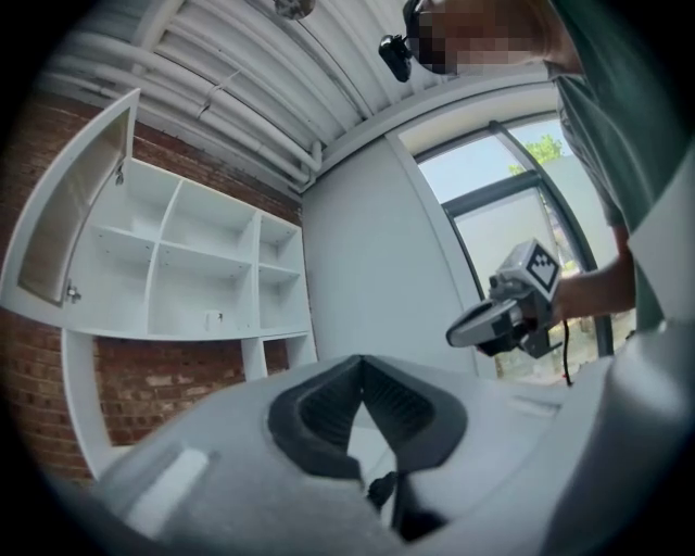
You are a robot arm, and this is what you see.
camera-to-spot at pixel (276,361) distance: 88 centimetres
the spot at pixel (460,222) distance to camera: 110 centimetres
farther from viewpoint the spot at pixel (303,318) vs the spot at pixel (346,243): the spot at pixel (346,243)
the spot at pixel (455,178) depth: 112 centimetres
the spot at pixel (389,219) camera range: 104 centimetres
